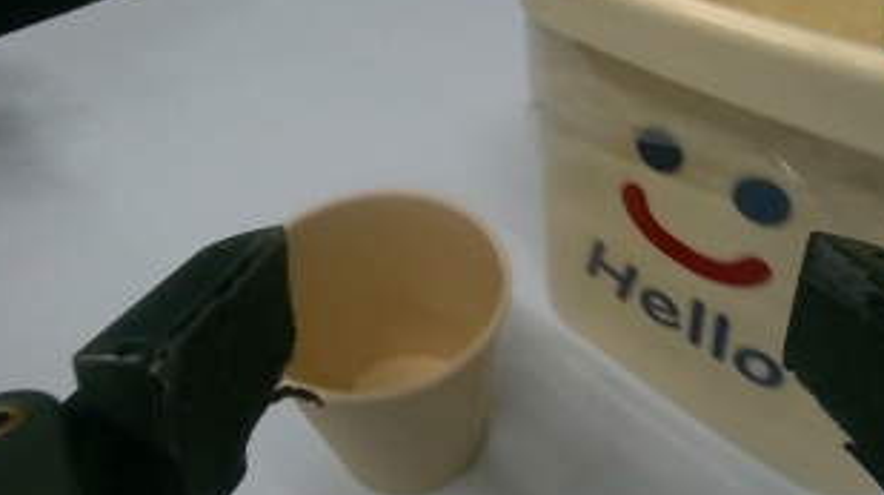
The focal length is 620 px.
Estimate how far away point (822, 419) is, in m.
0.174
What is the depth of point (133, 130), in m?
0.367
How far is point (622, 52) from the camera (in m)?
0.144
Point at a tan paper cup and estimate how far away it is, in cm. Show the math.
Position in the image: (396, 258)
Opposite edges: (397, 193), (397, 493)
Apparent size = 493 - 193 = 300 px
Real size ≈ 9.6 cm
Distance = focal length * real size / apparent size = 620 * 9.6 / 300 = 19.8 cm
